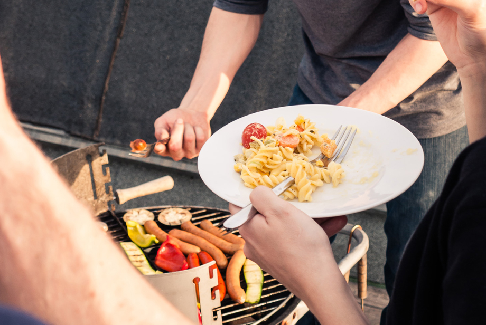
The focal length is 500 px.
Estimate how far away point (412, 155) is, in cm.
56.6
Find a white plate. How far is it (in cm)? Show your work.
Pixel: (362, 163)
Edge pixels: (199, 157), (422, 160)
Apparent size = sqrt((422 - 199)^2 + (160 - 157)^2) = 223 px
Real size ≈ 26.7 cm
Depth = focal length * real size / apparent size = 500 * 26.7 / 223 = 59.9 cm
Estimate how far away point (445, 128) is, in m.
0.753
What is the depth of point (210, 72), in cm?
83.8
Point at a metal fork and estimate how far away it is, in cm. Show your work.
Pixel: (290, 181)
Edge pixels: (221, 231), (355, 133)
Apparent size = sqrt((355 - 221)^2 + (231 - 133)^2) = 166 px
Real size ≈ 19.2 cm
Depth = focal length * real size / apparent size = 500 * 19.2 / 166 = 57.8 cm
